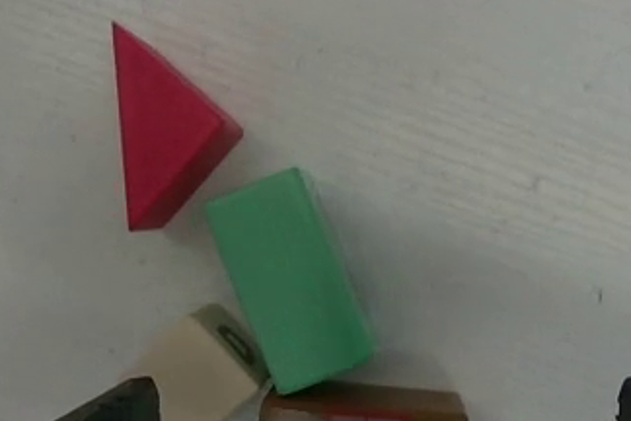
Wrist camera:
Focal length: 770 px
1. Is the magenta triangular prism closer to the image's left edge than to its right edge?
Yes.
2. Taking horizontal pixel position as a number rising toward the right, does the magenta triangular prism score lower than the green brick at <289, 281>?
Yes.
